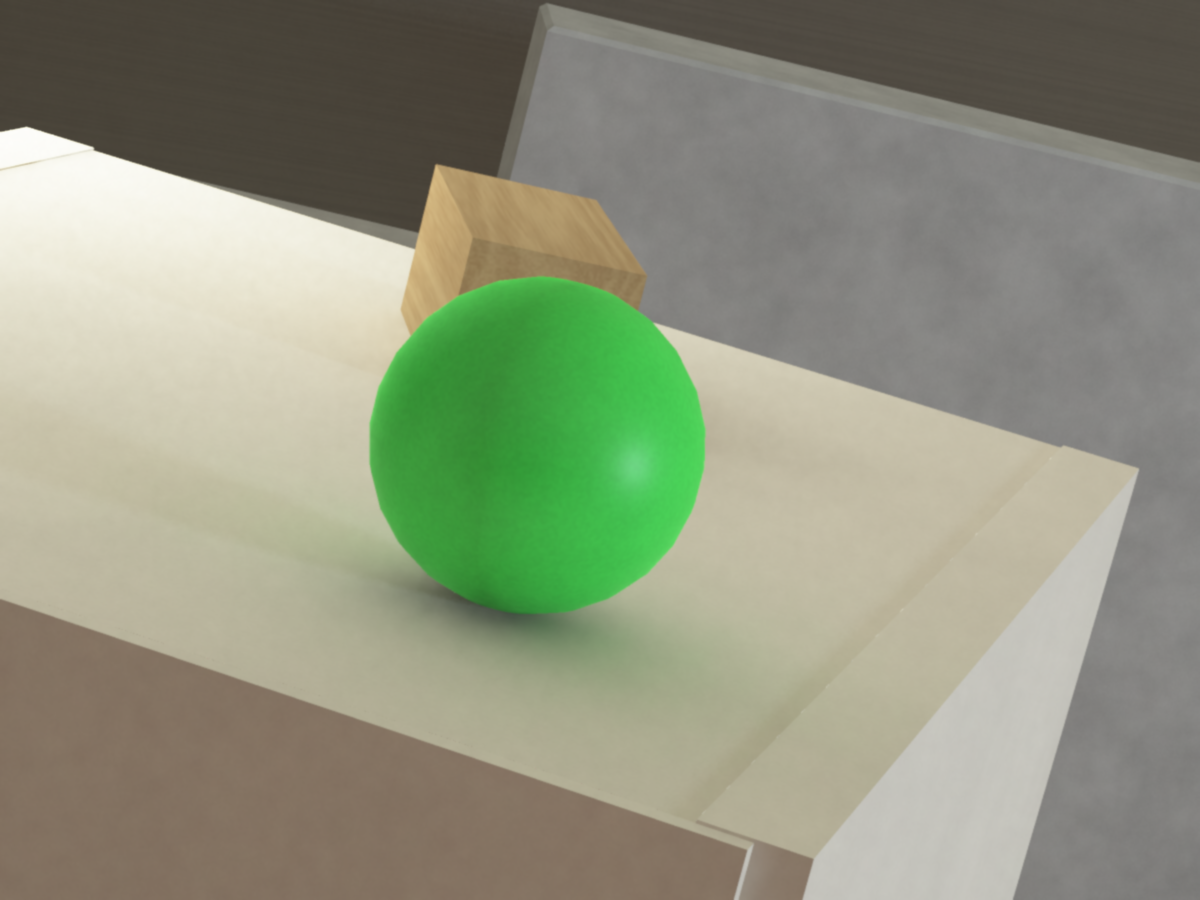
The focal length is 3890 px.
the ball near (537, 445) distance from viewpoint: 534 mm
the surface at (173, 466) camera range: 592 mm
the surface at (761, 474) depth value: 685 mm
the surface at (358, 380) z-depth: 677 mm
